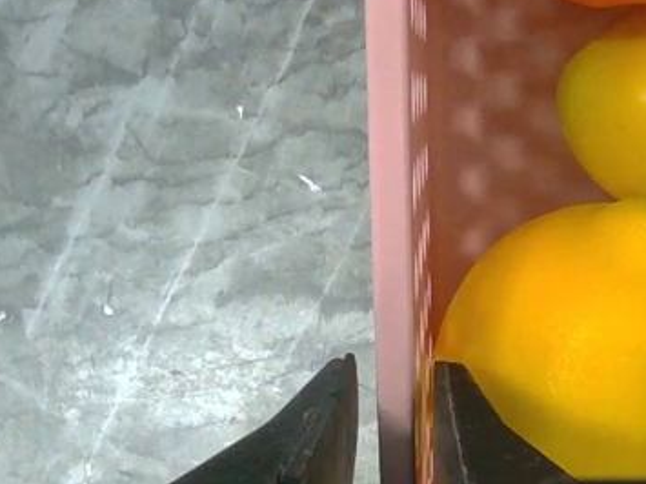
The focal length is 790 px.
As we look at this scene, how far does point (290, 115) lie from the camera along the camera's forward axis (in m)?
0.201

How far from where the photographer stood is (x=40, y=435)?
8.94 inches

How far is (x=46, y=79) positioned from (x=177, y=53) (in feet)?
0.110

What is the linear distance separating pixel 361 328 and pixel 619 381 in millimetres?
86

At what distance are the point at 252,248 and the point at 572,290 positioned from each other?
0.092 meters

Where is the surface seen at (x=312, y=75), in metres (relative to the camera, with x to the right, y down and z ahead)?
(-0.002, -0.041, 0.199)

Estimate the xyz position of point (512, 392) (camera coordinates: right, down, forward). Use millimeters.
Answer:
(36, 28, 144)

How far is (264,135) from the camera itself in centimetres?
20.3

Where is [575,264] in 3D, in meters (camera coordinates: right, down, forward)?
(0.048, 0.004, 0.145)

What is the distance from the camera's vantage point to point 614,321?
139 millimetres

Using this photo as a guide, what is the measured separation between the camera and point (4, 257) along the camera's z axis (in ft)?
0.714

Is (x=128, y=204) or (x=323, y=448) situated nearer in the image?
(x=323, y=448)

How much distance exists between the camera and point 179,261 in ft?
0.696

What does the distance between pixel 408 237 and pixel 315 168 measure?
0.272 feet

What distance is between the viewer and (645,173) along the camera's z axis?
0.153 m

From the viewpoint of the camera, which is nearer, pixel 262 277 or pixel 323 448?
pixel 323 448

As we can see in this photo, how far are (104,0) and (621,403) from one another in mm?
152

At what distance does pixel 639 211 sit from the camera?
0.148 m

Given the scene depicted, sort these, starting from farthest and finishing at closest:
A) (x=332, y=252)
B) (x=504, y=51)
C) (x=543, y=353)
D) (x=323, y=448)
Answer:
(x=332, y=252)
(x=504, y=51)
(x=543, y=353)
(x=323, y=448)

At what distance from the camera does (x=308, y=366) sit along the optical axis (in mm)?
214

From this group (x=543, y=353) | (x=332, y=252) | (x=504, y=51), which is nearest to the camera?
(x=543, y=353)

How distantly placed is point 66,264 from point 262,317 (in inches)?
2.08

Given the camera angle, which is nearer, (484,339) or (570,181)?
(484,339)
